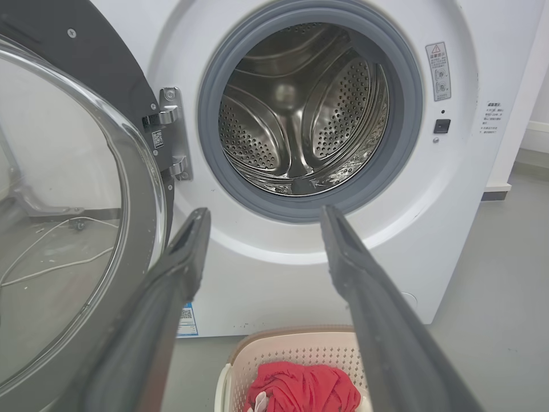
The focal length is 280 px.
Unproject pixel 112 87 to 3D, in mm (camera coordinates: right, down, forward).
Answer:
(-172, -125, 288)

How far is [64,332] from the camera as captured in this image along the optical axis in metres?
0.287

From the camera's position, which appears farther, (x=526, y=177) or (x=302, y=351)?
(x=526, y=177)

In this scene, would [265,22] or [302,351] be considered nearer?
[265,22]

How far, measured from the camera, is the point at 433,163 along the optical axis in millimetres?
467

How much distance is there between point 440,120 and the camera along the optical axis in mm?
433

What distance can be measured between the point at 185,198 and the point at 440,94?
43.4cm

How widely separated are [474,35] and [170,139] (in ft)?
1.435

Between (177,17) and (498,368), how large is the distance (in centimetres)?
87.7

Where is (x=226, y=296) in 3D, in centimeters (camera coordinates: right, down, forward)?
(-9.9, 18.2, 57.0)

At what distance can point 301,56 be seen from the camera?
0.709 m

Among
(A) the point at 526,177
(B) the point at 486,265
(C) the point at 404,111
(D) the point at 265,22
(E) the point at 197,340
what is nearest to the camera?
(D) the point at 265,22

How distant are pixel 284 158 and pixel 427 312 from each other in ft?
1.788

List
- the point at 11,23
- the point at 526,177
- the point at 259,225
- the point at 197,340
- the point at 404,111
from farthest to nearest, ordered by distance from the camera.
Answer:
the point at 526,177
the point at 197,340
the point at 259,225
the point at 404,111
the point at 11,23

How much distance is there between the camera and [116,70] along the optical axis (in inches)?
11.36

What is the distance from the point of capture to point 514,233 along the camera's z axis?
39.14 inches

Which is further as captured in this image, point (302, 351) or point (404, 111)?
point (302, 351)

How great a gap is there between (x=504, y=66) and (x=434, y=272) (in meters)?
0.381

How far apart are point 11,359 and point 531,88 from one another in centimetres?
153.2

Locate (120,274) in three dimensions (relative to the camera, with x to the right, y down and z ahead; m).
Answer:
(-0.181, 0.081, 0.326)

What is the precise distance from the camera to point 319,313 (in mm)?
609

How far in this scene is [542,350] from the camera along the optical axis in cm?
61.5

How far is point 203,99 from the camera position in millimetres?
400
